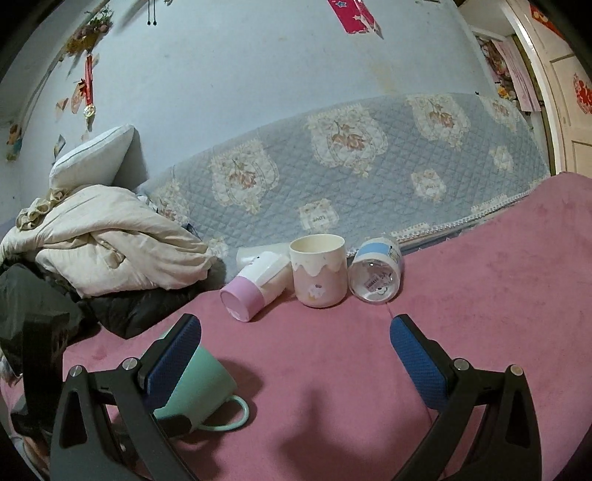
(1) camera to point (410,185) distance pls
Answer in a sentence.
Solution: Point (410,185) has a depth from the camera of 19.2 inches.
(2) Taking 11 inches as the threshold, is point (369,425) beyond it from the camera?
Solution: No
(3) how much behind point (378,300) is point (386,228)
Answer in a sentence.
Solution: How much farther point (386,228) is than point (378,300) from the camera: 6.9 inches.
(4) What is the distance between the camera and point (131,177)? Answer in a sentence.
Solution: The image puts point (131,177) at a depth of 27.5 inches.
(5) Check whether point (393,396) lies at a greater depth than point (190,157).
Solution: No
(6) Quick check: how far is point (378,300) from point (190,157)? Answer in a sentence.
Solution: The distance of point (378,300) from point (190,157) is about 25.4 inches.
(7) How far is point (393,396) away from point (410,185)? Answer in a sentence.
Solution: Taking depth into account, point (393,396) and point (410,185) are 18.7 inches apart.
